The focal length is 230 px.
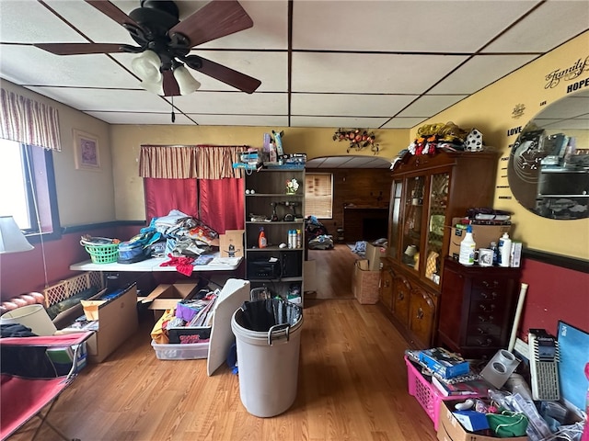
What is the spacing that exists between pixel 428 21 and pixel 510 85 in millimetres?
1085

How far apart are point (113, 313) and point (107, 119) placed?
90.2 inches

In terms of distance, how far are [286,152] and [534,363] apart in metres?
2.97

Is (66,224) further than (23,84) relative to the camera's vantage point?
Yes

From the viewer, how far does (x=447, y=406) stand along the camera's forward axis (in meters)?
1.37

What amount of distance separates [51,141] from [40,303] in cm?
151

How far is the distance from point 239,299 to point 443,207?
1948 millimetres

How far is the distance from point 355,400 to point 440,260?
1309mm

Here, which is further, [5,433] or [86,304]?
[86,304]

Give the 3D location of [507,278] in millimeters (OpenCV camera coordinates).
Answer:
(1522, 418, 1672)

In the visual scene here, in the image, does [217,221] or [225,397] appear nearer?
[225,397]

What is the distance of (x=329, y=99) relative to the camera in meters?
2.22

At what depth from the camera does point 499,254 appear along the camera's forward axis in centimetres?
171

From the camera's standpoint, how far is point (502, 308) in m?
1.70

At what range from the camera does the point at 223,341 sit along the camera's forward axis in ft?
6.55

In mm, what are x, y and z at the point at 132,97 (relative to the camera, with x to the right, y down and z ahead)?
(-1529, -1163, 2215)

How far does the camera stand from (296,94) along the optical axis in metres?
2.12

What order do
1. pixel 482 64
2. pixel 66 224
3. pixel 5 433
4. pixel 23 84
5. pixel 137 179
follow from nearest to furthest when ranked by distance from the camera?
1. pixel 5 433
2. pixel 482 64
3. pixel 23 84
4. pixel 66 224
5. pixel 137 179

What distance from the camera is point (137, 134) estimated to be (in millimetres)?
3041

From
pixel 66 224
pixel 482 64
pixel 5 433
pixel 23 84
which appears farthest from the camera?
pixel 66 224

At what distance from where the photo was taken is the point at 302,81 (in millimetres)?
1882

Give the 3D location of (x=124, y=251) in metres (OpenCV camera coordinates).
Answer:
(-1.86, 0.34, 2.56)

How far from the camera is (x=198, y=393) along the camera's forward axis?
1741 mm
